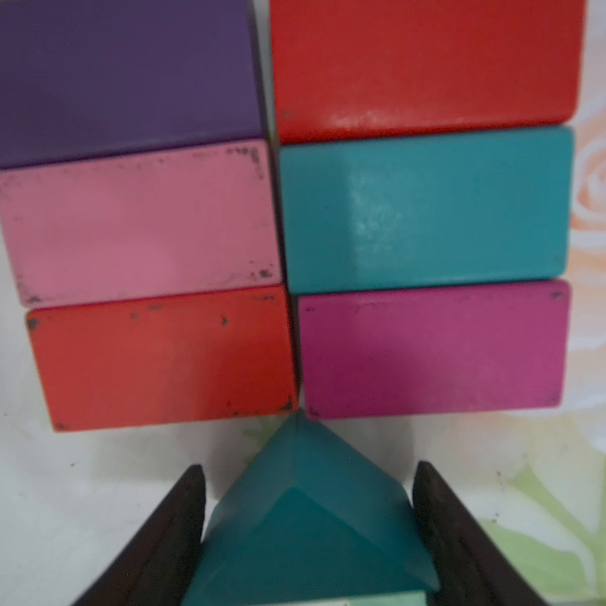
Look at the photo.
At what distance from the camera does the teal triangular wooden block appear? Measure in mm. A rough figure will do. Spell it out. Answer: seventy millimetres
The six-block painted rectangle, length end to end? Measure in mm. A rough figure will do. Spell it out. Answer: sixty-two millimetres
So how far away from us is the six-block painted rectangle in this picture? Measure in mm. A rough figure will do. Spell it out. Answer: seventy-seven millimetres
